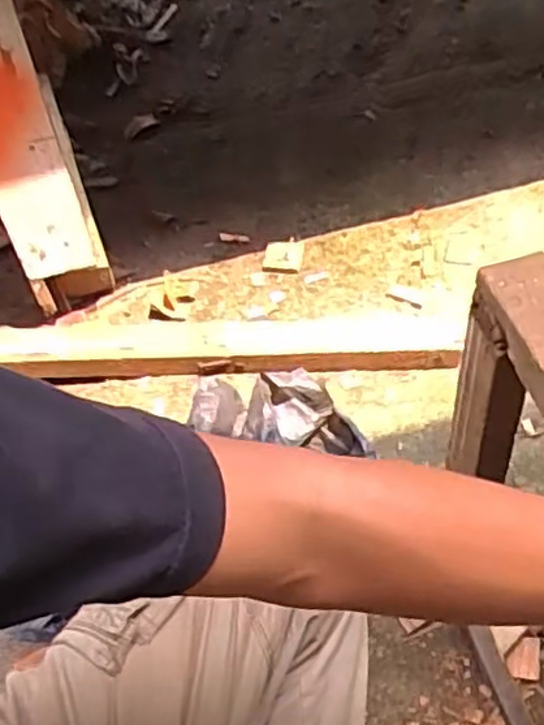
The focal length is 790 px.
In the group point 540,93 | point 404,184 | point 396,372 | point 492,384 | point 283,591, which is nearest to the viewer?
point 283,591

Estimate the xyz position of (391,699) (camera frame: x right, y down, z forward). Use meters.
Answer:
(0.131, 0.371, 0.834)

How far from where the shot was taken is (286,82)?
64.21 inches

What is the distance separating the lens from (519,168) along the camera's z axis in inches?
55.35

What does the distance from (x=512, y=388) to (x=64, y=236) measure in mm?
721

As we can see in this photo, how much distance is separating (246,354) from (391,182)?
0.47 m

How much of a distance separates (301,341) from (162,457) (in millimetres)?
861

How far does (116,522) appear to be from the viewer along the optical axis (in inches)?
10.89

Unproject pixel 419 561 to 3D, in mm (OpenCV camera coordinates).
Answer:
(66, 89, 346)

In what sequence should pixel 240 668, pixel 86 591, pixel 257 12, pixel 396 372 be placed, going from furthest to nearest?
1. pixel 257 12
2. pixel 396 372
3. pixel 240 668
4. pixel 86 591

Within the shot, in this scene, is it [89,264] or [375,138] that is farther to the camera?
[375,138]

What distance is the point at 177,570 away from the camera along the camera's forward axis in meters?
0.30

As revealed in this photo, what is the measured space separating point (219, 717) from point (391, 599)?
261mm

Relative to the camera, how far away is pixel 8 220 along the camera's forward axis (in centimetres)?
109.7

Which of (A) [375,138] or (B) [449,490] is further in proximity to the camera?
(A) [375,138]

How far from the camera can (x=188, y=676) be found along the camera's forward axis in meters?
0.56

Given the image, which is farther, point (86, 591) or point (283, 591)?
point (283, 591)

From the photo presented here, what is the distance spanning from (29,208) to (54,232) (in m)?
0.05

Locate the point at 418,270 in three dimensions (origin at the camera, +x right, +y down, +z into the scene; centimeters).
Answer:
(23.2, -14.3, 126.7)

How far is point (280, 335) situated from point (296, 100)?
2.075 feet

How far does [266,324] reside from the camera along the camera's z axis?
1.19 meters

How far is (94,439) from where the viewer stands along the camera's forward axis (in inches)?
11.43

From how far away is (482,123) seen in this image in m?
1.48
